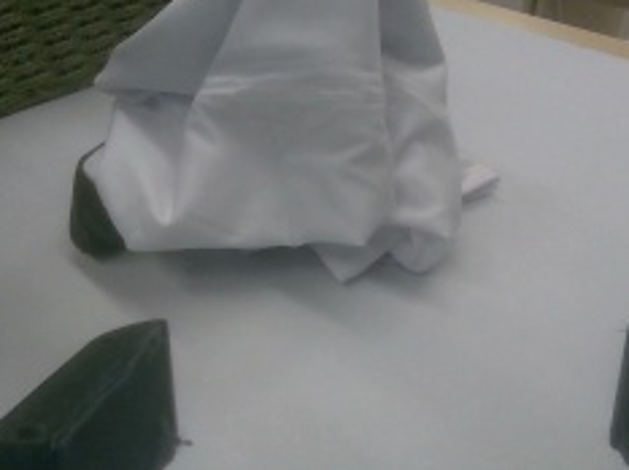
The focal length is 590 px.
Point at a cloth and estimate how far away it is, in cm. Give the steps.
Position in the image: (287, 128)
Edge pixels: (106, 135), (452, 135)
Size in the image = 452 - 106 = 346 px
True size ≈ 13.8 cm
Depth = focal length * true size / size in the image = 590 * 13.8 / 346 = 23.5 cm
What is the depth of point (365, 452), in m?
0.19
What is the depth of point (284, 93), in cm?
21.2
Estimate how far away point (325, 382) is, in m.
0.21
